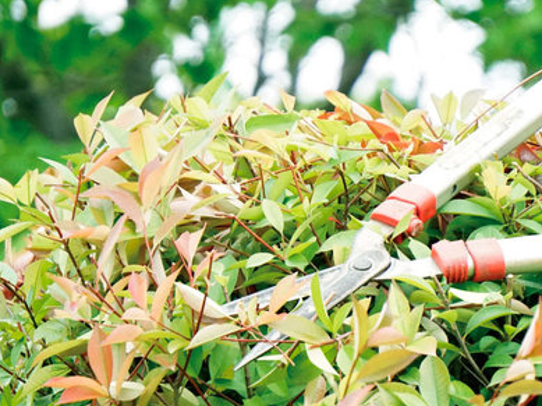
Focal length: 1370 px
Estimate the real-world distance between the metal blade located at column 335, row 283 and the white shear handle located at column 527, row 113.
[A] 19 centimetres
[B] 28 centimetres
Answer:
B
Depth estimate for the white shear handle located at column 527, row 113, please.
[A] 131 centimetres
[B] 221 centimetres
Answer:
A
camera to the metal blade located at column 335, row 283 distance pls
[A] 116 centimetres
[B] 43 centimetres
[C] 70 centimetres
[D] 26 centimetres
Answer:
A
